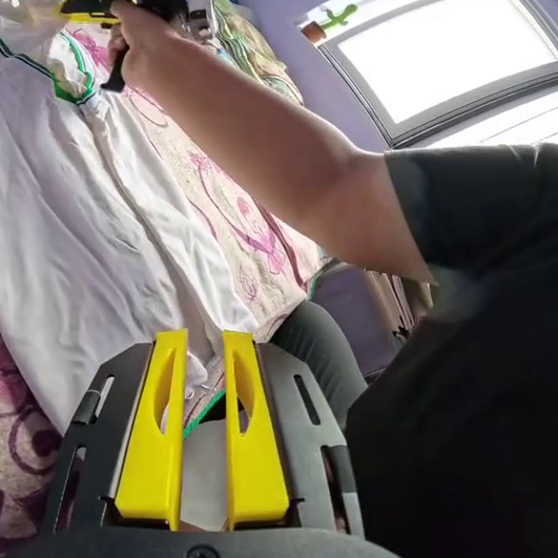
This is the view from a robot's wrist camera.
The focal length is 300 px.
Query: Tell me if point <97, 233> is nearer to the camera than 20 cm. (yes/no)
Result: no
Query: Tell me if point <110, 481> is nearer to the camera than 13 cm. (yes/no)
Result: yes
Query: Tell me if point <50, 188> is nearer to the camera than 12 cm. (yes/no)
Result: no
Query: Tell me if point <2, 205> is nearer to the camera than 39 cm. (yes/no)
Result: yes
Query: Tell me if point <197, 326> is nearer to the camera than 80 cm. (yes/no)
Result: yes
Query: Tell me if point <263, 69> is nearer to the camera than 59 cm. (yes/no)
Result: no
